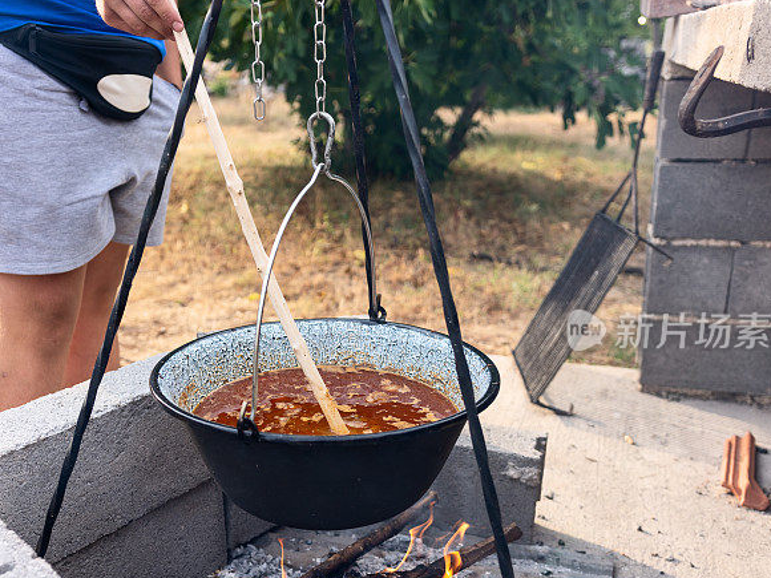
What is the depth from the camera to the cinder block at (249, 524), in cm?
251.8
